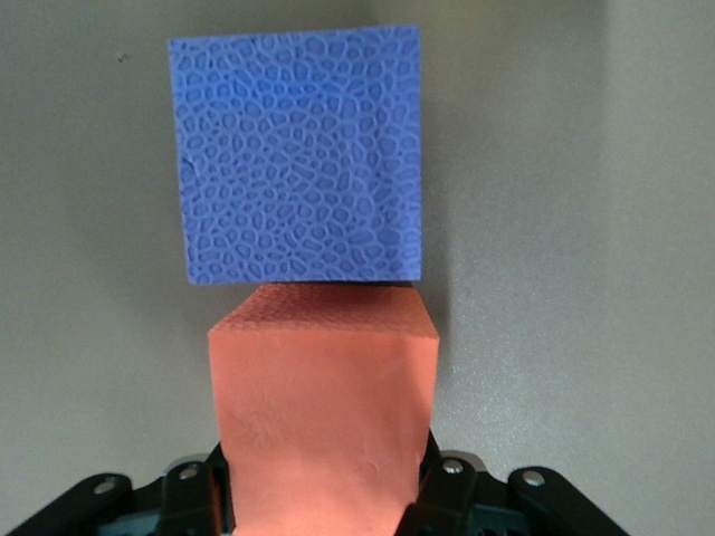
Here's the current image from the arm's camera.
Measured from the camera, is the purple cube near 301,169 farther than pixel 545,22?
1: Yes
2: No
2

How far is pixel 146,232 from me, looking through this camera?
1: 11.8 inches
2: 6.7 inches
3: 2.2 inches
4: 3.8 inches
2

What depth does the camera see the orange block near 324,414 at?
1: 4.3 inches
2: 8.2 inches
1

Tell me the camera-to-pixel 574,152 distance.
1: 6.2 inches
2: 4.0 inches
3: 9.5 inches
1

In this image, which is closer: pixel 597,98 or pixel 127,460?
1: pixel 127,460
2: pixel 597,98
2

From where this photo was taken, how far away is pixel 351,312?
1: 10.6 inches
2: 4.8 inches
2

